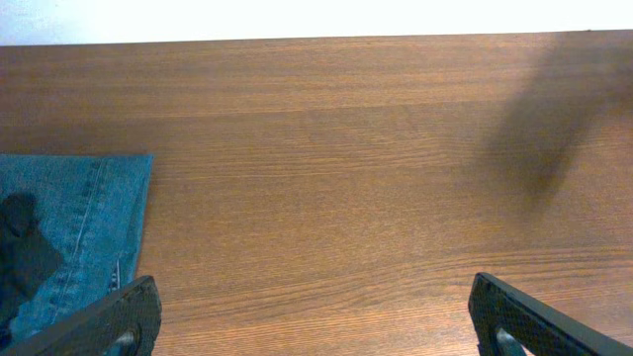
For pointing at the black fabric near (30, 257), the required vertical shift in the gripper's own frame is down.
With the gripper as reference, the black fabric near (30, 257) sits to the left.
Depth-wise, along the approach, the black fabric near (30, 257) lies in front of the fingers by 17.3 cm.
